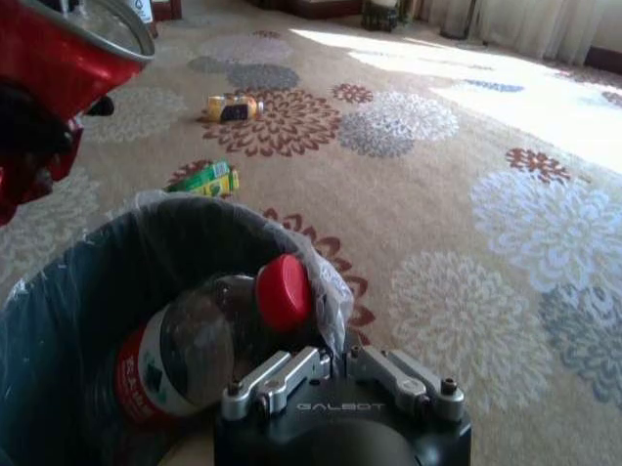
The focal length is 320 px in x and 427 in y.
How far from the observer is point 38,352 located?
19.9 centimetres

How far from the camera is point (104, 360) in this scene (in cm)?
22.8

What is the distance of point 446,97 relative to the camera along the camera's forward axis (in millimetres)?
1560

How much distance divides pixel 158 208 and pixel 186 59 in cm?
176.0

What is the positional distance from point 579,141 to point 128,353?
1.68m

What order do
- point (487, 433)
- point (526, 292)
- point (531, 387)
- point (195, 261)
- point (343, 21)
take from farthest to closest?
point (343, 21)
point (526, 292)
point (531, 387)
point (487, 433)
point (195, 261)

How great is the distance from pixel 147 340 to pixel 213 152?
3.058ft

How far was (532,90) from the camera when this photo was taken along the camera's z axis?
5.620ft

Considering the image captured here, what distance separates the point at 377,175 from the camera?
1.03 metres

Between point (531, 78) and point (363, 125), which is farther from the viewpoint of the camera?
point (531, 78)

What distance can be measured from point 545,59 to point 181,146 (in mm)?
2439

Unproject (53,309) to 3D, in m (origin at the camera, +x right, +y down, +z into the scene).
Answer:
(-0.165, 0.037, 0.204)

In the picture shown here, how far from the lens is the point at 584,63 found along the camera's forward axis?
2.14 m

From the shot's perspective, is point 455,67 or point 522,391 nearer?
point 522,391

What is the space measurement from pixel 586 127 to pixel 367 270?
1.34m

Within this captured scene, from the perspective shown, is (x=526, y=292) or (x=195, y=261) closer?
(x=195, y=261)

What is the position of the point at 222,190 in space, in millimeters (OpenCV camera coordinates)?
(-248, -89, 907)

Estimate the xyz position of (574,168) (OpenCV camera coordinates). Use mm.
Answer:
(959, -176, 1140)

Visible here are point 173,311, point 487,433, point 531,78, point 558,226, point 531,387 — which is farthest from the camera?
point 531,78

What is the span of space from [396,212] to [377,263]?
192 millimetres

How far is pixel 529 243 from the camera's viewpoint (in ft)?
2.77

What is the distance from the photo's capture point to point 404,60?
1.97 meters

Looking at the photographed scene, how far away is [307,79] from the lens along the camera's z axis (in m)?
1.62
